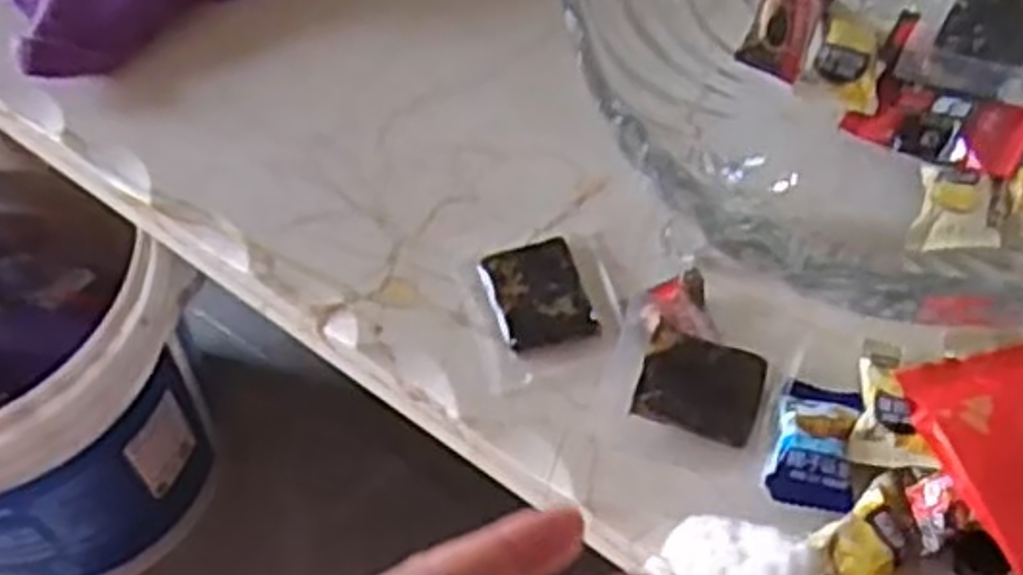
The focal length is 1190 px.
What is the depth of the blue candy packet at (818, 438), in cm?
40.5
